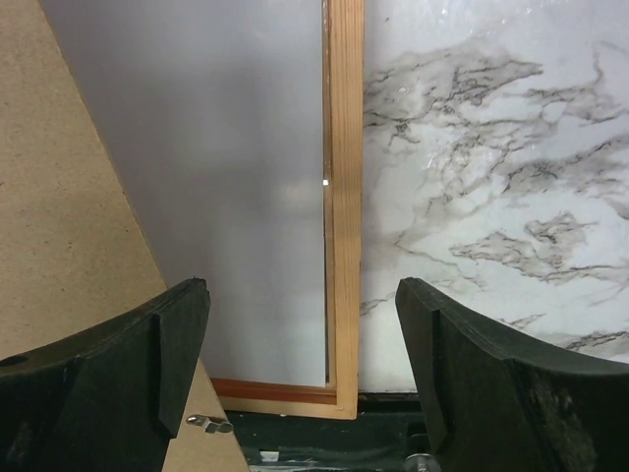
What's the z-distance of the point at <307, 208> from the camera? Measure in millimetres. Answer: 221 mm.
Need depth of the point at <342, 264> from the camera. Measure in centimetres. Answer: 21.4 cm.
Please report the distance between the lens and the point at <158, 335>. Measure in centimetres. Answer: 10.4 cm.
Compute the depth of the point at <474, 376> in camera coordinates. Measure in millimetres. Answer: 80 mm.
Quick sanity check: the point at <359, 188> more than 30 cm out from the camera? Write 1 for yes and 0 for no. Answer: 0
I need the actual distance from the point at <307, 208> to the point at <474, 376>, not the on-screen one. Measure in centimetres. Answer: 15.4 cm.
